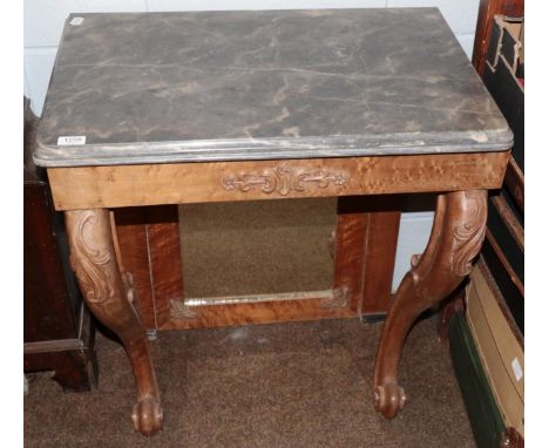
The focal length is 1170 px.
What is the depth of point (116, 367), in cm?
275.3
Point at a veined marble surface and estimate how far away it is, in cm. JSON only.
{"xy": [264, 89], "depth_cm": 214.5}
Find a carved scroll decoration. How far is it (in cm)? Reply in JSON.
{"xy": [284, 180], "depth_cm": 207.8}
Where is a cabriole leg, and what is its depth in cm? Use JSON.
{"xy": [428, 284], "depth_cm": 234.8}
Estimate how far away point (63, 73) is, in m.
2.192
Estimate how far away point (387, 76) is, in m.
2.189
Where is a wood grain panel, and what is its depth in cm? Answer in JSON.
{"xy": [263, 180], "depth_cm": 207.3}
